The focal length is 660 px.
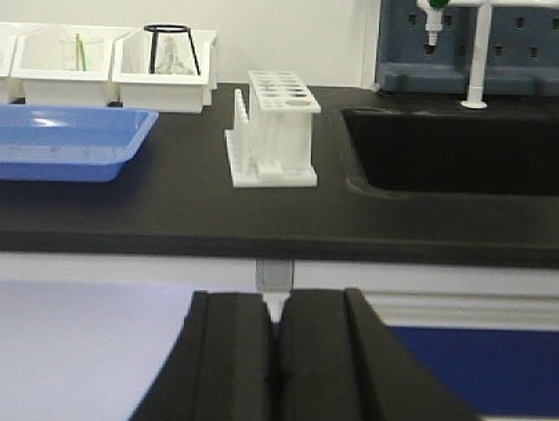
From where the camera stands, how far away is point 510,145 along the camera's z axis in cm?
116.1

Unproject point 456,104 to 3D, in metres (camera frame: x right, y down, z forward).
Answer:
(0.324, -0.192, 1.204)

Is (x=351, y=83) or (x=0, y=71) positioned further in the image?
(x=351, y=83)

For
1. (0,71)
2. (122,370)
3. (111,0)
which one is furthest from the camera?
(111,0)

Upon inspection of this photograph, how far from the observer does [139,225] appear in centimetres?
66.8

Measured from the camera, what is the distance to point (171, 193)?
74.9 cm

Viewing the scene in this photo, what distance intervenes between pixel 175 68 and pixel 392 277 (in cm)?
64.4

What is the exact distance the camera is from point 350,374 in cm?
9.8

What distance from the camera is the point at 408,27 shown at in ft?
4.16

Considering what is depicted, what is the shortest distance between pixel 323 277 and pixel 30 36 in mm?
715

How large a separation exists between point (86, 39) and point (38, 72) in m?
0.21

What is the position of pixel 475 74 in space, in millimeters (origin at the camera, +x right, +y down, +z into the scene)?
(350, -243, 1175)

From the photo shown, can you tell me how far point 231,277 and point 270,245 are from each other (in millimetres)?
59

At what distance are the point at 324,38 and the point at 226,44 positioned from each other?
0.20 metres

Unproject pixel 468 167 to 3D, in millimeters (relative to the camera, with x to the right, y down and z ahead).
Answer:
(335, -76, 1176)

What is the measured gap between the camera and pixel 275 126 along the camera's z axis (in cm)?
77.2

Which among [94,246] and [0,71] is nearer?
[94,246]

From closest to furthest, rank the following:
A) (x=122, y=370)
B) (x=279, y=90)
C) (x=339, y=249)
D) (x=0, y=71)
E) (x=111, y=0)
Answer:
(x=339, y=249) → (x=279, y=90) → (x=0, y=71) → (x=122, y=370) → (x=111, y=0)

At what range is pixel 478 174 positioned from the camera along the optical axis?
1.18m

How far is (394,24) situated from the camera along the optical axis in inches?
49.93

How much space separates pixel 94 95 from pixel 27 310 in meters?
0.37

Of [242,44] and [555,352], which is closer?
[555,352]

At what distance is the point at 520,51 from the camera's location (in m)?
1.28
